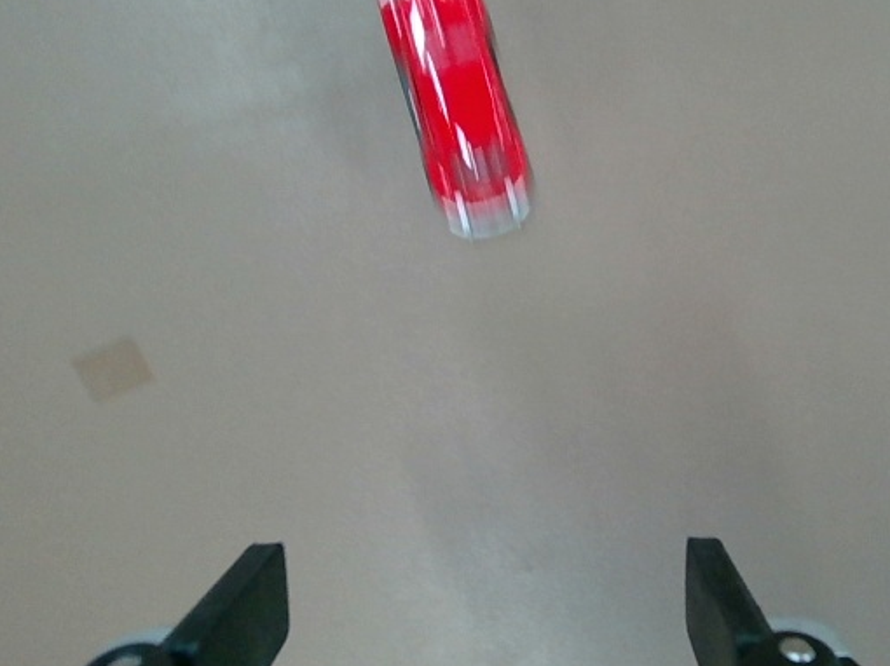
I need to center on the red beetle toy at (456, 93). Shift left or right?
left

gripper pushed 76 millimetres where it points... still short of the red beetle toy at (456, 93)?
Yes.

